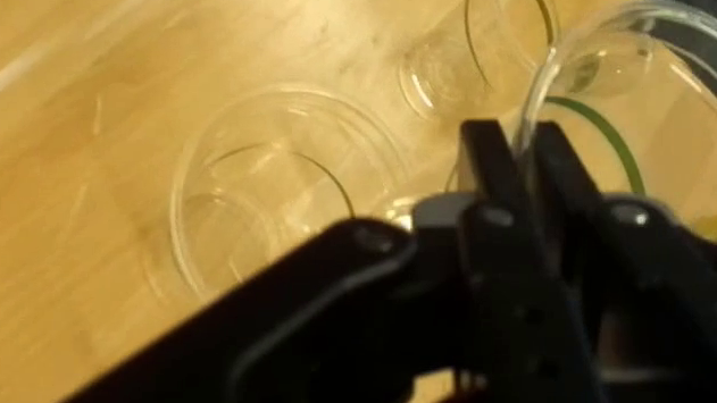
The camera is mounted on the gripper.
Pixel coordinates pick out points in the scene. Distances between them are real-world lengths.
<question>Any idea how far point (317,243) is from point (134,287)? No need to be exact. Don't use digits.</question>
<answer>twenty-seven centimetres</answer>
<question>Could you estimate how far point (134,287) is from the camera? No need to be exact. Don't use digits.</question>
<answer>thirty-seven centimetres</answer>
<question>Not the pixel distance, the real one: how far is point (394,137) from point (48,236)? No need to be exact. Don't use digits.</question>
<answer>eighteen centimetres</answer>
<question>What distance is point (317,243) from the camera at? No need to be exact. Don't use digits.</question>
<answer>twelve centimetres</answer>
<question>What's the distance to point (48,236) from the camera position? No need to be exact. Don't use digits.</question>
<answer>thirty-six centimetres</answer>
